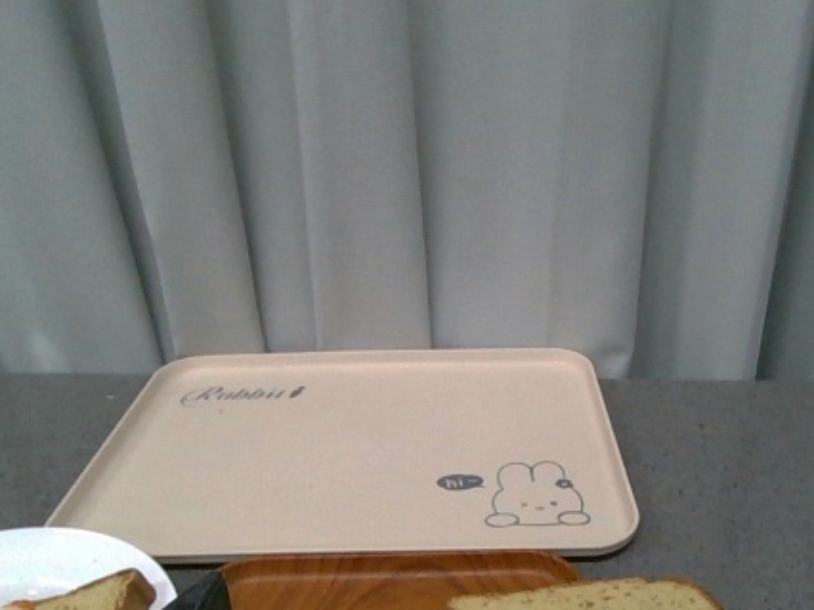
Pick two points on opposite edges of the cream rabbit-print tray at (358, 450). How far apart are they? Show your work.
Physical size ≈ 37.6 cm
Edge pixels: (91, 461), (618, 450)
Apparent size = √((618 - 91)² + (461 - 450)²) = 527 px
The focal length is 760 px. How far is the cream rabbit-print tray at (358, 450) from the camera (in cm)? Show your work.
Depth = focal length · physical size / apparent size = 760 · 37.6 / 527 = 54.2 cm
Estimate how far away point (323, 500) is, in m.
0.514
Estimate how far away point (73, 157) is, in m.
0.577
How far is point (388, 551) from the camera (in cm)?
45.2
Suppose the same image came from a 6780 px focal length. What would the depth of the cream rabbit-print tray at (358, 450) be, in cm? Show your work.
Depth = focal length · physical size / apparent size = 6780 · 37.6 / 527 = 483.7 cm
